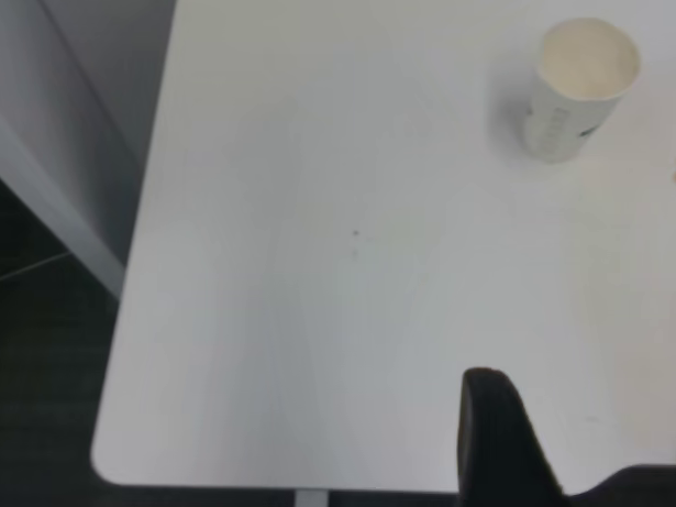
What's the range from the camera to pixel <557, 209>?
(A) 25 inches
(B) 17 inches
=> (A)
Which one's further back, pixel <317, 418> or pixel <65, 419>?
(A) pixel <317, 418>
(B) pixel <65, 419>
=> (B)
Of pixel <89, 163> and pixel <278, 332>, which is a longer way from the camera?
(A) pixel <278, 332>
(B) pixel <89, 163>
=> (B)
